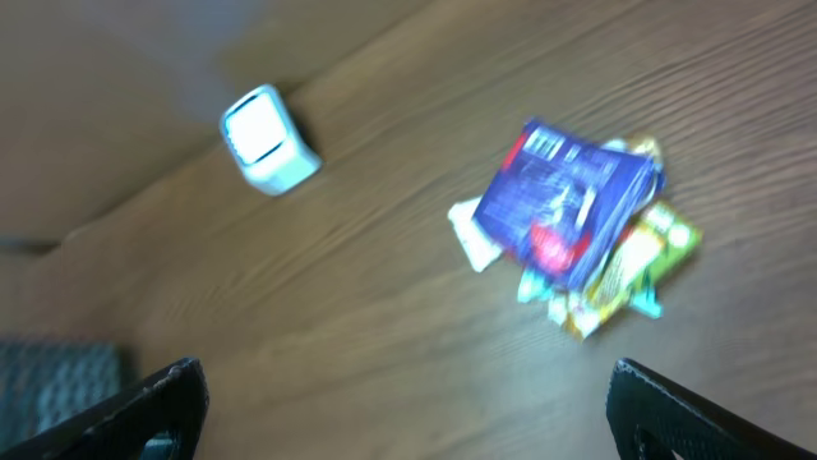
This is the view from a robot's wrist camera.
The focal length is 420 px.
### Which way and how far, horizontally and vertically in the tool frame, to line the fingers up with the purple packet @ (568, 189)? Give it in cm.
To center the purple packet @ (568, 189) on the tool axis, the gripper moves 13.6 centimeters to the right and 4.4 centimeters down.

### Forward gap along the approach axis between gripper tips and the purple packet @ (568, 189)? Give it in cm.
Approx. 25.9 centimeters.

